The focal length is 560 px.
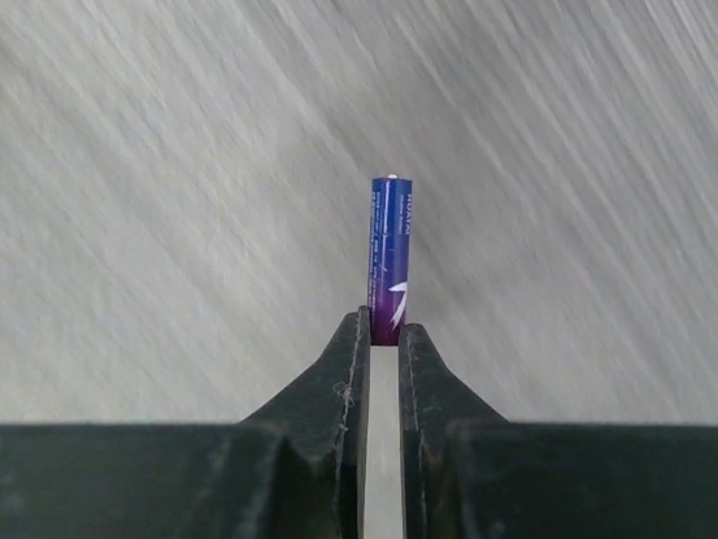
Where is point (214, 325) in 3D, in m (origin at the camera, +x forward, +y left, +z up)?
(0.186, 0.047, -0.018)

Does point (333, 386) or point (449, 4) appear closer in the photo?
point (333, 386)

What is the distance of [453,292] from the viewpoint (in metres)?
0.181

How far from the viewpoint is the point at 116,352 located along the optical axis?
0.190 meters

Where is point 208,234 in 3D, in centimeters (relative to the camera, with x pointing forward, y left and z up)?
(17.9, 4.7, 1.1)

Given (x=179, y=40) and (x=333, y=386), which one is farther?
(x=179, y=40)

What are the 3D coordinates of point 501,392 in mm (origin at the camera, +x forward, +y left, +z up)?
(189, -49, -42)

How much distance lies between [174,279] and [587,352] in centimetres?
13.8

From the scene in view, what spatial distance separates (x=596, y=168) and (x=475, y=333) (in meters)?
0.065

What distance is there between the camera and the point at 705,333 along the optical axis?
0.181m

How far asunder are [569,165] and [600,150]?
1.0cm

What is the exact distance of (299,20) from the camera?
16.1cm

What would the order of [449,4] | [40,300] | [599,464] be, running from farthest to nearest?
[40,300] → [449,4] → [599,464]

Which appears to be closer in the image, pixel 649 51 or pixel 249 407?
pixel 649 51

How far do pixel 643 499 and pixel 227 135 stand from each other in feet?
0.524

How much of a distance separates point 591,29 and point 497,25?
0.090ft

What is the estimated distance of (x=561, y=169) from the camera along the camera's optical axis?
169mm

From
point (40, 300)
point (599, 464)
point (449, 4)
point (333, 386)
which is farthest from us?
point (40, 300)

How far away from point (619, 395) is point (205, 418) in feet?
0.469

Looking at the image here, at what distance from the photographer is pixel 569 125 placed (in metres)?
0.166

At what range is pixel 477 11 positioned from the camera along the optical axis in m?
0.159

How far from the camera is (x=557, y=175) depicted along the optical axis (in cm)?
17.0

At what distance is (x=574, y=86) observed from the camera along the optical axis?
163 millimetres
